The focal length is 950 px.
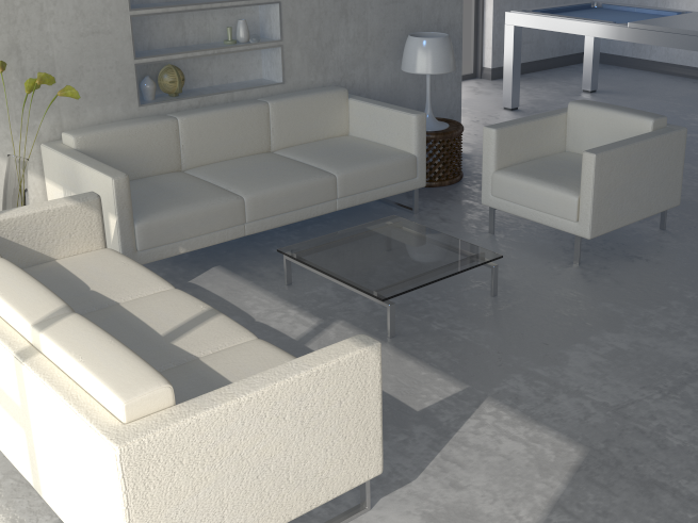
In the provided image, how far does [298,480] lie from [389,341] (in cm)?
141

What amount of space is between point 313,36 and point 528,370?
281 centimetres

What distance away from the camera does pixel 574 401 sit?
11.4ft

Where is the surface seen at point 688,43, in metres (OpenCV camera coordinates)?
(2.37, -1.52, 6.37)

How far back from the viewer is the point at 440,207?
5577 mm

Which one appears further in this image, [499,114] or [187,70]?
[499,114]

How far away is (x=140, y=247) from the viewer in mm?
4399

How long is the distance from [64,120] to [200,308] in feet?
6.27

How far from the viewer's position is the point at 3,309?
9.46ft

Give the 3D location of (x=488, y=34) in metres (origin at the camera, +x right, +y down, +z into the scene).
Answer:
(1.35, -2.19, 8.97)

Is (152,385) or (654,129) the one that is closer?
(152,385)

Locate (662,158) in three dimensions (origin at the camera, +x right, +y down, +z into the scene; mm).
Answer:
(1628, -536, 4788)

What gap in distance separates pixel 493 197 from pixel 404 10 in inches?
66.7

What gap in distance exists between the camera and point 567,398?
3.50 meters

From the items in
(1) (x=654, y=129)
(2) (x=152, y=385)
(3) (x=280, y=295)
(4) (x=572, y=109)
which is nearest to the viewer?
(2) (x=152, y=385)

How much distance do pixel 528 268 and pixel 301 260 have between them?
116 cm

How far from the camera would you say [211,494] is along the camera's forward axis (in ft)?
8.05

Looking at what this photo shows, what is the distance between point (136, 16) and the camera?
4949 millimetres

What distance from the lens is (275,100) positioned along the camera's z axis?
537 cm

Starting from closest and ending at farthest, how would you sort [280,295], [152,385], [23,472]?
[152,385] < [23,472] < [280,295]

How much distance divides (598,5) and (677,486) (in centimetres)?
610

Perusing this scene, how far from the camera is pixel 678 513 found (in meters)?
2.85

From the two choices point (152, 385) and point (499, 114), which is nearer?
point (152, 385)
